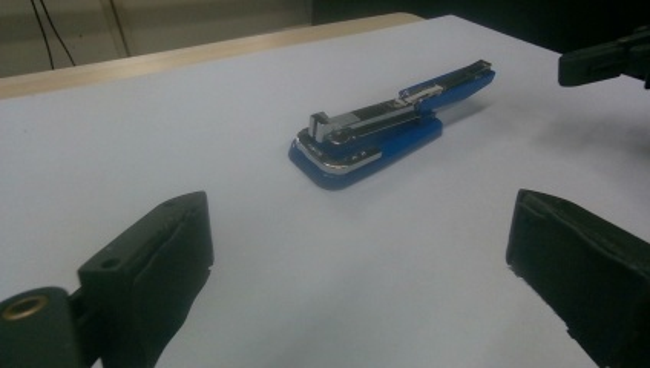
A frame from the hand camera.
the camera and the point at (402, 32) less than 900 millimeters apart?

yes

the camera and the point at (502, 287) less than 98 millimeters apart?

no

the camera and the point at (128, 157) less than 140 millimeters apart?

no

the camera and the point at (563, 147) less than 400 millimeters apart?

yes

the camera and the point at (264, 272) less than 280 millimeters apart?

yes

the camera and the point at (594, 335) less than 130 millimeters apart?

yes

